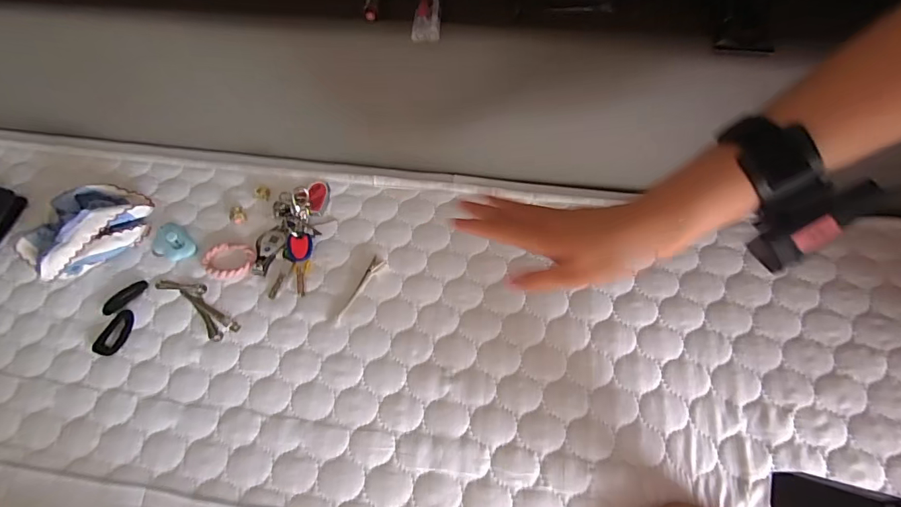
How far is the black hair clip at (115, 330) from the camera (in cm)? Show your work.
Edge pixels: (132, 311), (97, 354)
Real span ~ 5.9 cm
Span in pixels = sqrt((132 - 97)**2 + (354 - 311)**2) = 55 px
Focal length ~ 440 px
Distance from the camera = focal length * real span / span in pixels = 440 * 5.9 / 55 = 47.2 cm
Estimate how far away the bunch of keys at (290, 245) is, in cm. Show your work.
Edge pixels: (323, 181), (269, 298)
Real span ~ 14.7 cm
Span in pixels = sqrt((323 - 269)**2 + (298 - 181)**2) = 129 px
Distance from the camera = focal length * real span / span in pixels = 440 * 14.7 / 129 = 50.1 cm
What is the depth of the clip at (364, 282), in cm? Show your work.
Edge pixels: (378, 256), (336, 323)
Real span ~ 8.6 cm
Span in pixels = sqrt((378 - 336)**2 + (323 - 256)**2) = 79 px
Distance from the camera = focal length * real span / span in pixels = 440 * 8.6 / 79 = 47.9 cm
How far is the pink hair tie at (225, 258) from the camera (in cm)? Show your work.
Edge pixels: (201, 261), (255, 261)
Real span ~ 6.1 cm
Span in pixels = 255 - 201 = 54 px
Distance from the camera = focal length * real span / span in pixels = 440 * 6.1 / 54 = 49.7 cm
